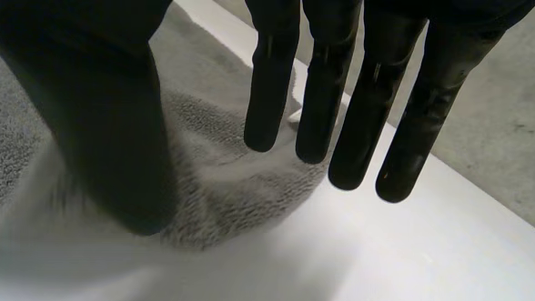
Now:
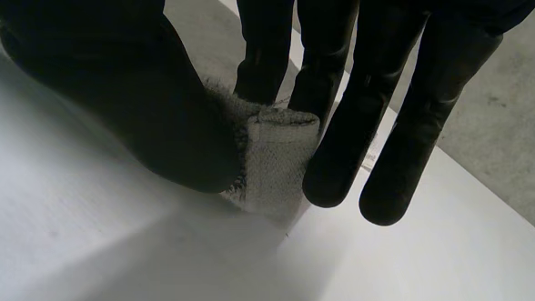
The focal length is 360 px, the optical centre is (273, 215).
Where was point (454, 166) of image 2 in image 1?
[484, 197]
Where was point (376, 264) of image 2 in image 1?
out of view
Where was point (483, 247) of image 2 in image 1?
[534, 291]
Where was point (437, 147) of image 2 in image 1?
[463, 178]
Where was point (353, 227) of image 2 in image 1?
[409, 291]
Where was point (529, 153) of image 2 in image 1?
out of view
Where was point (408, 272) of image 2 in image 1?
out of view
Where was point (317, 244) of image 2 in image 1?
out of view
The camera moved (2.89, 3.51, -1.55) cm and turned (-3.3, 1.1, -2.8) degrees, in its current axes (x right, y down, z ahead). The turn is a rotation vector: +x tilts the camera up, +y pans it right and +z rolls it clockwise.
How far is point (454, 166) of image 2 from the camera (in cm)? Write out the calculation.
Match in image 1: (484, 197)
Lens distortion: small
Without the rotation = (484, 197) rotated by (3.3, -1.1, 2.8) degrees = (477, 187)
Parallax in x = 477 − 454 = 23 px
Pixels from centre = 477 − 273 = 204 px
Depth = (focal length × move right − pixels from centre × move ahead) / parallax = (360 × 2.89 − 204 × (-1.55)) / 23 = (1040.4 − (-316.2)) / 23 = 1356.6 / 23 = 59.0 cm
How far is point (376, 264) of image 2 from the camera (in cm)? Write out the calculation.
Match in image 1: out of view, so can't triangulate
Depth by eye ≈ 26.3 cm
